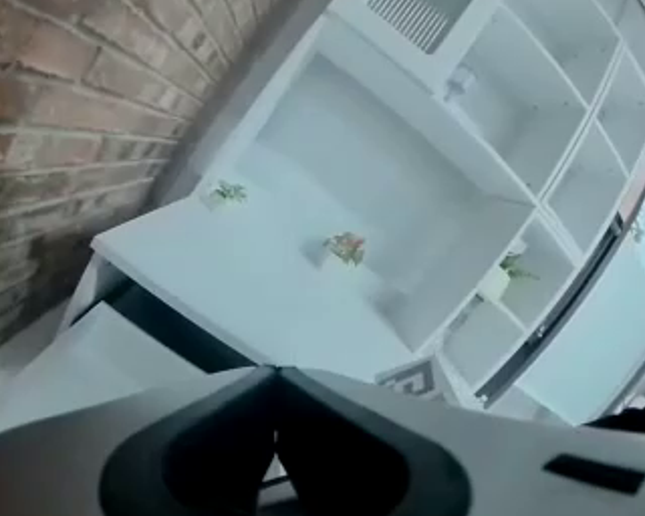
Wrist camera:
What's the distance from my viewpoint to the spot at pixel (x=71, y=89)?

about 9.3 inches

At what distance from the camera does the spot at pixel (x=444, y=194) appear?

about 37.7 inches

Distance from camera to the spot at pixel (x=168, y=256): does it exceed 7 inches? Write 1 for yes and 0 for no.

1

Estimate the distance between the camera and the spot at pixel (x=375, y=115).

about 33.8 inches

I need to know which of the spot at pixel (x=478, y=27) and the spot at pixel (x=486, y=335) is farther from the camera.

the spot at pixel (x=486, y=335)

